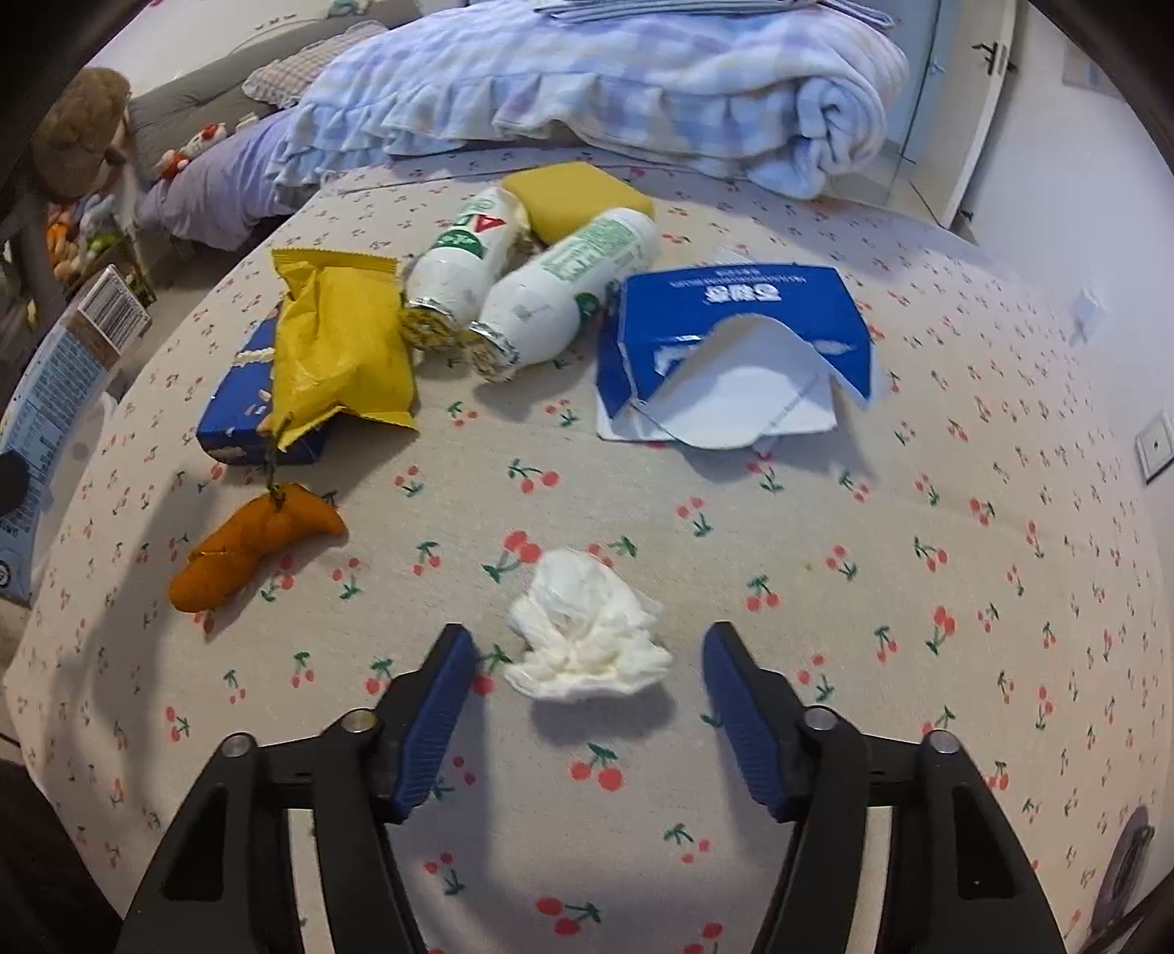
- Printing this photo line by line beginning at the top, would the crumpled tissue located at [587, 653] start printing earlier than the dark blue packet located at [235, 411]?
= no
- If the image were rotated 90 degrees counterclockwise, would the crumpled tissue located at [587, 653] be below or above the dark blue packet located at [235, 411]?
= above
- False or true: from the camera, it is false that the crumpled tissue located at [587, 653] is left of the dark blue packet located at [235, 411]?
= true
